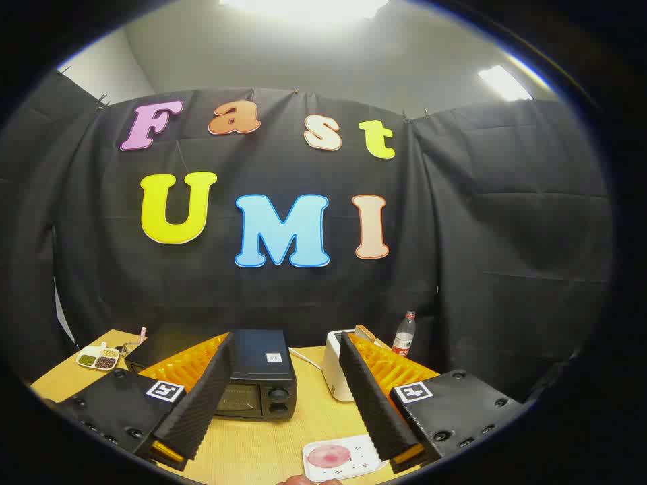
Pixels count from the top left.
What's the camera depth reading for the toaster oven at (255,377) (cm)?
28.3 cm
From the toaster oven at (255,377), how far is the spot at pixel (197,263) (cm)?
53.7 cm
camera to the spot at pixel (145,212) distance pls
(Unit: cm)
59.6 cm
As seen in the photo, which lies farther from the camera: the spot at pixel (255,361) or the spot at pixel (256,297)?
The spot at pixel (256,297)
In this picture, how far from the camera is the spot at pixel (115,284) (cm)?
51.4 cm
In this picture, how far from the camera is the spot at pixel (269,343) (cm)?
42.8 cm
